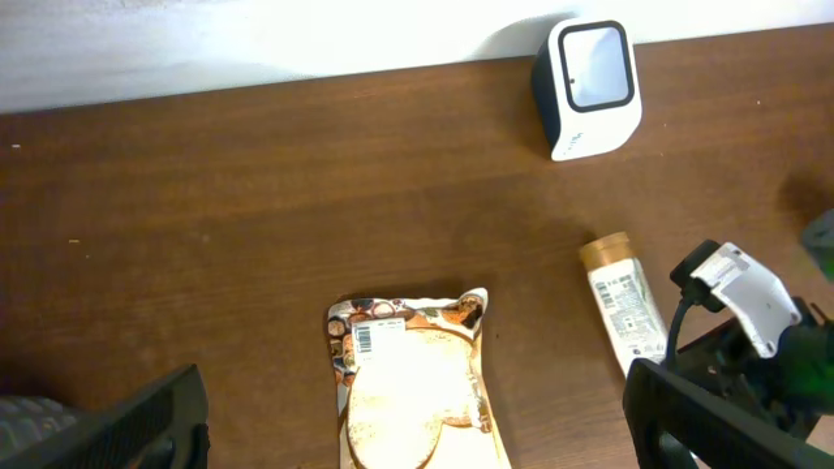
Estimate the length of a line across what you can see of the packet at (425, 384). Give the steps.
Physical span ≈ 13.1 cm
Edges: (337, 393), (481, 379)
Span in pixels = √((481 - 337)² + (393 - 379)²) = 145 px
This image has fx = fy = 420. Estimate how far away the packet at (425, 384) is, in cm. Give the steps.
Distance = focal length × physical span / span in pixels = 420 × 13.1 / 145 = 37.9 cm
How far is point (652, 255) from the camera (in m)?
0.454
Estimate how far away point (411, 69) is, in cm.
49.5
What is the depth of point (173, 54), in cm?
41.5
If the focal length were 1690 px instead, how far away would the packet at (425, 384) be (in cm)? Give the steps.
Distance = focal length × physical span / span in pixels = 1690 × 13.1 / 145 = 152.7 cm
